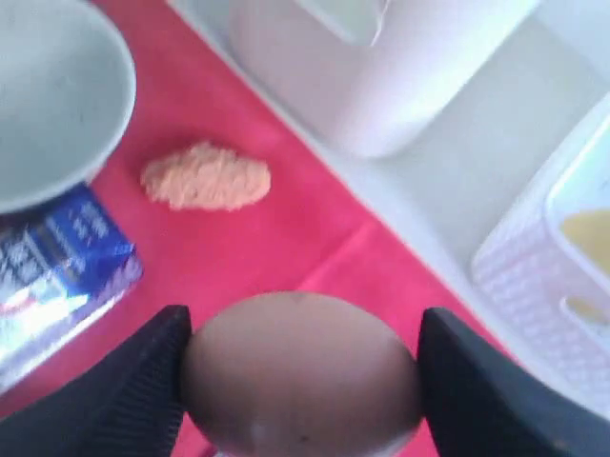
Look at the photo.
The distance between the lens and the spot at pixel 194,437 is 23.5 cm.
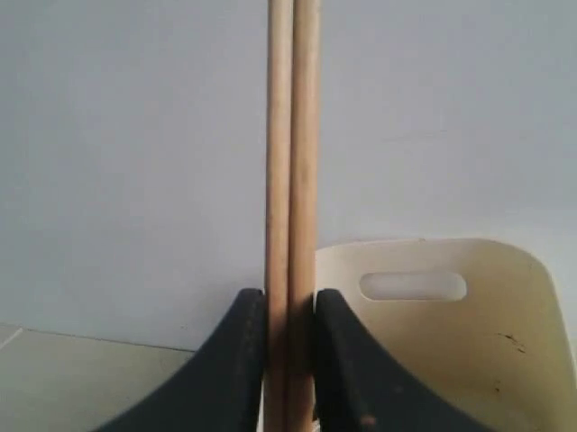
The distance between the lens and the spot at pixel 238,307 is 10.3 cm.
